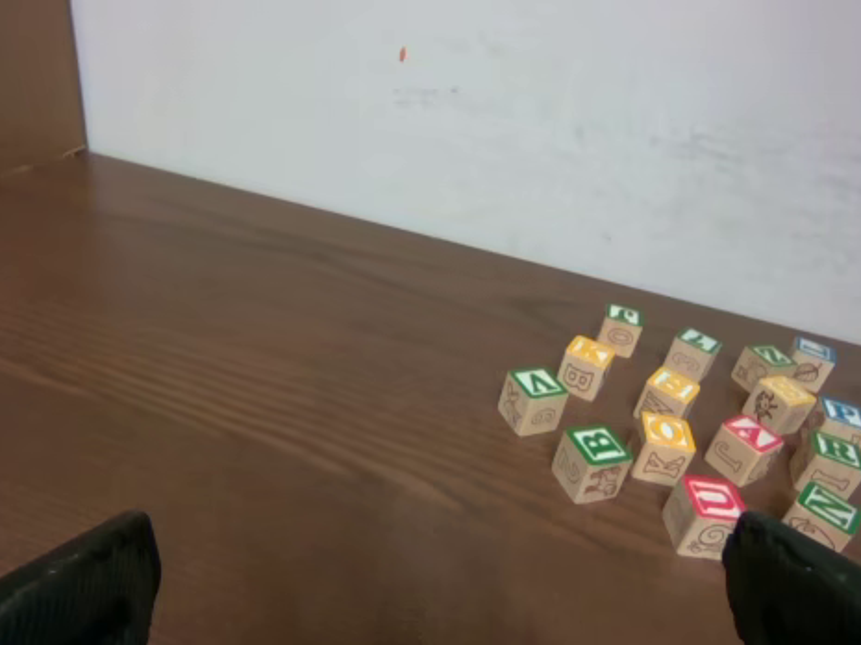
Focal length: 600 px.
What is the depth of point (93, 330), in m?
0.397
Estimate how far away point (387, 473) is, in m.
0.334
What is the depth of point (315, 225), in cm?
60.5
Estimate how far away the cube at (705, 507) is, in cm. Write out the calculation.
Real size ≈ 4.5 cm
Edges: (681, 554), (719, 480)
Size in the image = √((719 - 681)² + (554 - 480)²) = 83 px
Depth = focal length × real size / size in the image = 600 × 4.5 / 83 = 32.5 cm
